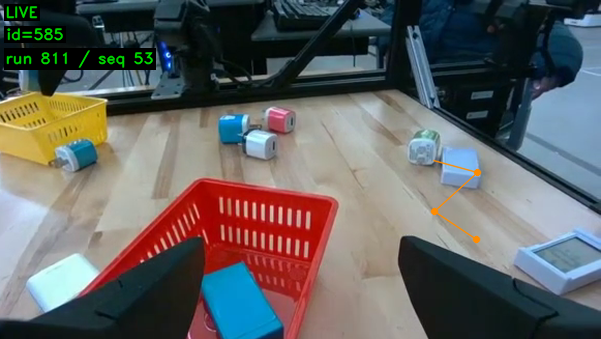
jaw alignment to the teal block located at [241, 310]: 3 centimetres to the left and 8 centimetres down
